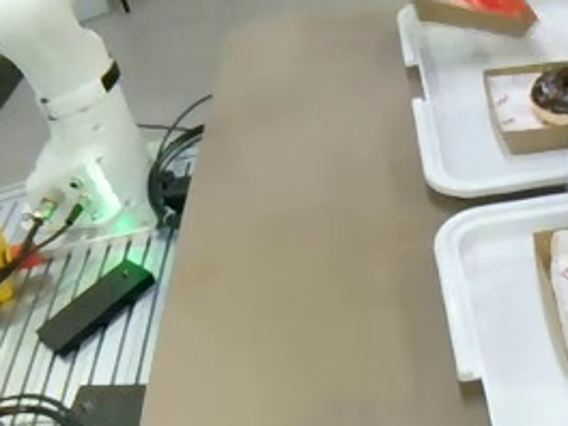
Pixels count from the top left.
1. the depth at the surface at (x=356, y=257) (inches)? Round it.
26 inches
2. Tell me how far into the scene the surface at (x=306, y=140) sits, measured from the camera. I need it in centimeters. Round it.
84 centimeters
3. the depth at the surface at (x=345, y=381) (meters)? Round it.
0.55 meters
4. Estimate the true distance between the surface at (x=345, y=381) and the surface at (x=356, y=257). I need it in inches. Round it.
5 inches
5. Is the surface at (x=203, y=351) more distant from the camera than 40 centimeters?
Yes
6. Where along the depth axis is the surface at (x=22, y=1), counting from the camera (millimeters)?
856 millimeters
